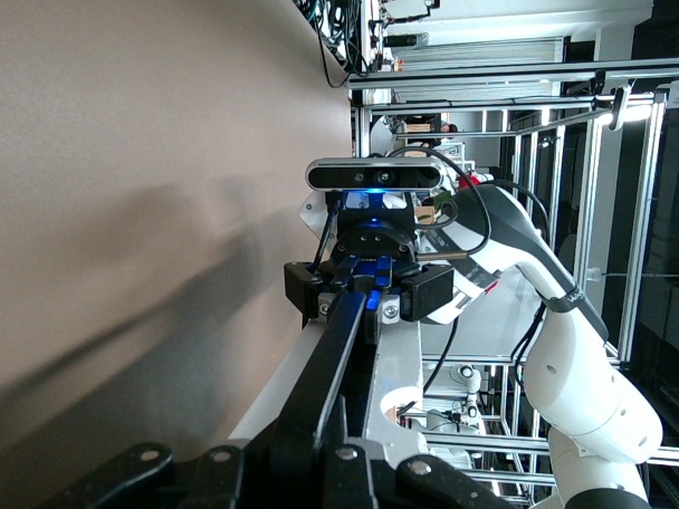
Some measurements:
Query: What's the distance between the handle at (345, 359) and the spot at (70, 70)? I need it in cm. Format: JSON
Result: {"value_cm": 22.6}
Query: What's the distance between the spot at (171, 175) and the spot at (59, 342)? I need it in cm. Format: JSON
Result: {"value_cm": 15.8}
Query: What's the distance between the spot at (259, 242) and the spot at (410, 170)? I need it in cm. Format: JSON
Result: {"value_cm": 28.8}
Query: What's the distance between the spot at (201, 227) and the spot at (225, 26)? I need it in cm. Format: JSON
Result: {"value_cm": 21.4}
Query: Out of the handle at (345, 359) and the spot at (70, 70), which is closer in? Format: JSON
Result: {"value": "handle at (345, 359)"}
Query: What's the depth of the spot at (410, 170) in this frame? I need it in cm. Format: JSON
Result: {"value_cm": 31.2}
